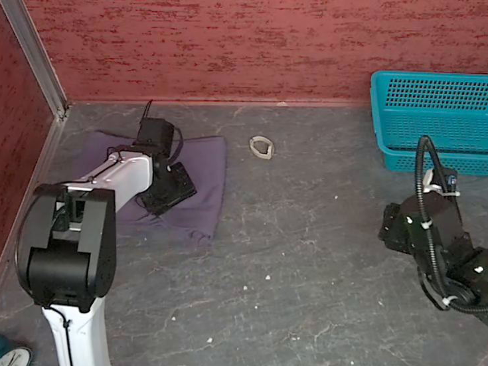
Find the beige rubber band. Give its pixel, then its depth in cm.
(267, 155), 111.7 cm
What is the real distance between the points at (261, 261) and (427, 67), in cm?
62.3
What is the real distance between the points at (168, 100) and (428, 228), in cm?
82.6
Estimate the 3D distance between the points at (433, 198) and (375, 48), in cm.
57.2
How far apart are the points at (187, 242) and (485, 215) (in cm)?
64.1
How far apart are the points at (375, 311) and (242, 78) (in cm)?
63.4
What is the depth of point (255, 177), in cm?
110.2
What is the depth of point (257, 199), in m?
1.056
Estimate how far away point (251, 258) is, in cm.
96.8
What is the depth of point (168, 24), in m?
1.071
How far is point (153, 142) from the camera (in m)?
0.843
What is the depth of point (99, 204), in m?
0.556
